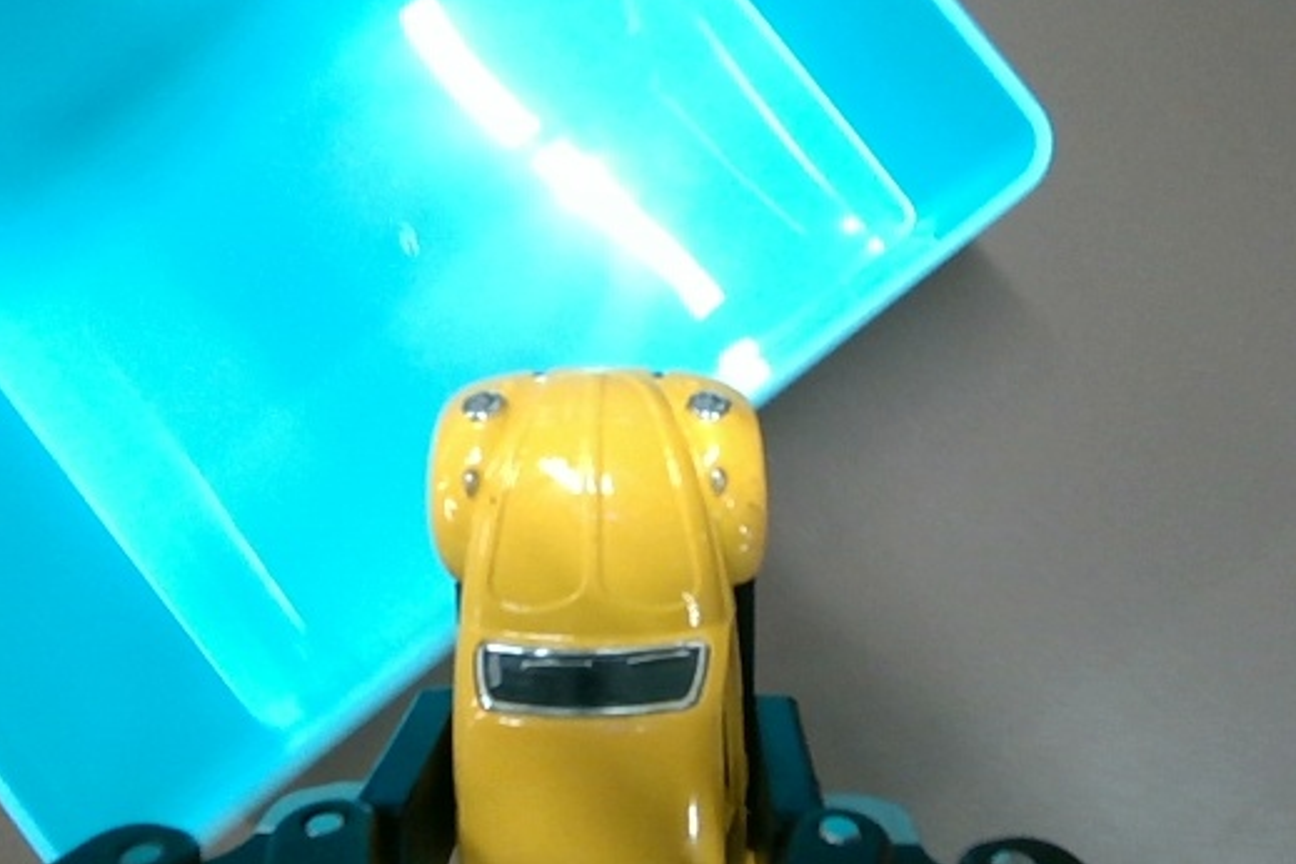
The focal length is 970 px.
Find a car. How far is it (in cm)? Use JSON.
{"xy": [595, 493], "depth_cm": 13.2}
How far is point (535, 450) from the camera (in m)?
0.14
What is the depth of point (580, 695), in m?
0.13
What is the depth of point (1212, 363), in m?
0.34
